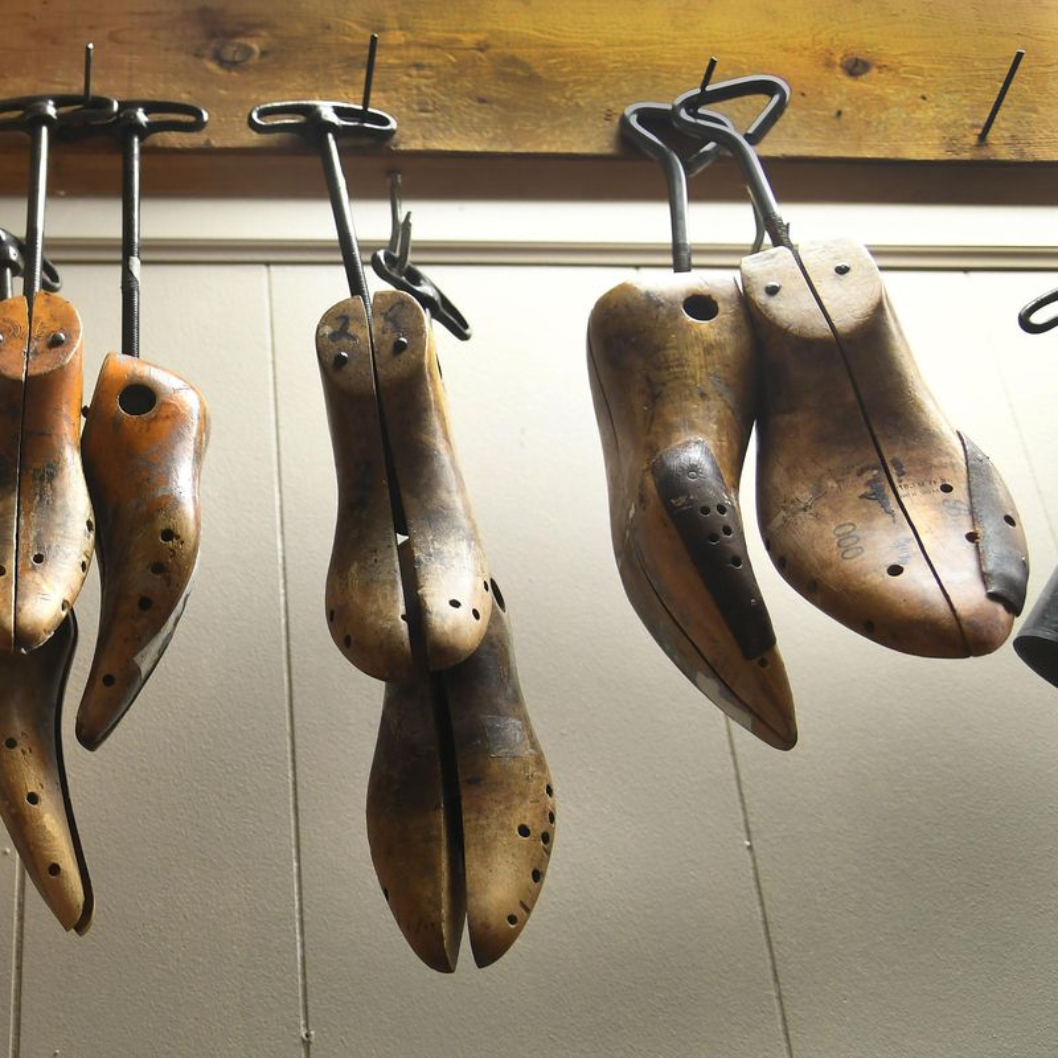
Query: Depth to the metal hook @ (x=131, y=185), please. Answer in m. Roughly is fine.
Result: 1.3
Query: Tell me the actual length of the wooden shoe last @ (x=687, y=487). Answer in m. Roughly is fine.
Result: 0.2
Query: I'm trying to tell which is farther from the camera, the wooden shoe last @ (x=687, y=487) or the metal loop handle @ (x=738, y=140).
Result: metal loop handle
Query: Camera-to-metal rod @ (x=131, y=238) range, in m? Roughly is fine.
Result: 1.2
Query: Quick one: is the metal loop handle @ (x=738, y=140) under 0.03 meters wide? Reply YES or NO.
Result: NO
